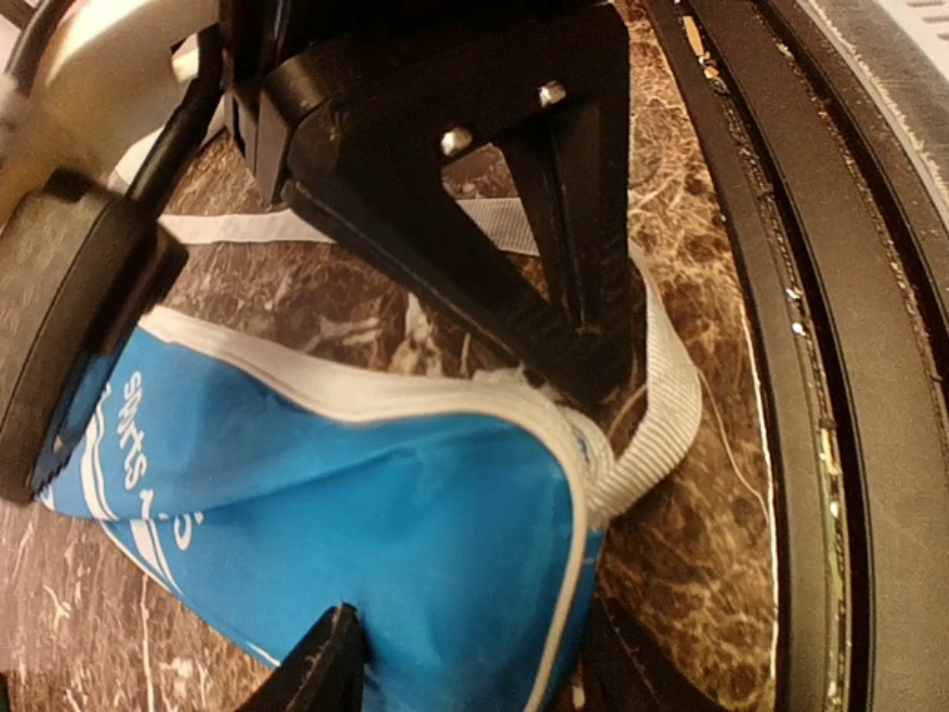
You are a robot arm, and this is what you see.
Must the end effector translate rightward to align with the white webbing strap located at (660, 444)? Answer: Yes.
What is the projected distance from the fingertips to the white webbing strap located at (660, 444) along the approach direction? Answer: It's 21 mm.
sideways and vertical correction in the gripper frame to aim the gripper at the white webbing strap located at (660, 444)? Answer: The gripper should go 39 mm to the right and 30 mm up.
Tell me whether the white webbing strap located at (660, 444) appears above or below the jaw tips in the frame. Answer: In the frame, the white webbing strap located at (660, 444) is above the jaw tips.
